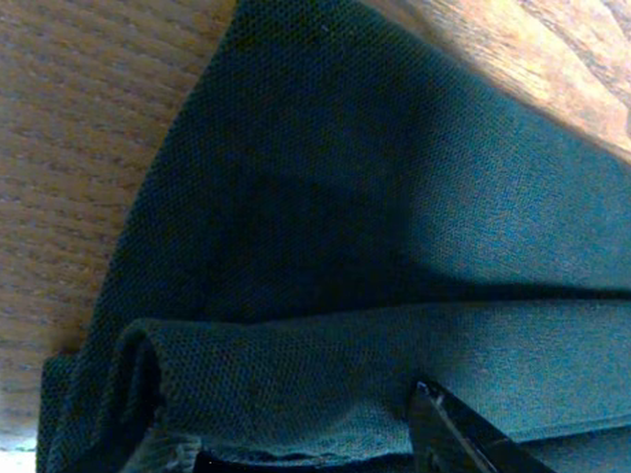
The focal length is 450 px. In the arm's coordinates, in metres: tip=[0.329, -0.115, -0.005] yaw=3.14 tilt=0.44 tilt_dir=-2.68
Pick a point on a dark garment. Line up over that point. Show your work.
Dark garment: pixel (386, 239)
Where the gripper would land: (298, 405)
Offset right in the picture ≈ 0.026 m
Offset up in the picture ≈ 0.032 m
Picture right, in the arm's axes = (cos(yaw), sin(yaw)) = (cos(3.14), sin(3.14)) = (-1.000, 0.002)
Picture up, in the arm's axes = (-sin(yaw), cos(yaw)) = (-0.002, -1.000)
Move = offset right · picture right + offset up · picture up = 0.026 · (-1.000, 0.002) + 0.032 · (-0.002, -1.000) = (-0.026, -0.032) m
New position = tip + move = (0.329, -0.115) + (-0.026, -0.032) = (0.303, -0.147) m
Length of the move = √((-0.026)² + (-0.032)²) = 0.041 m
Lined up to begin with (within 0.02 m)? 0.041 ≥ 0.02, so no
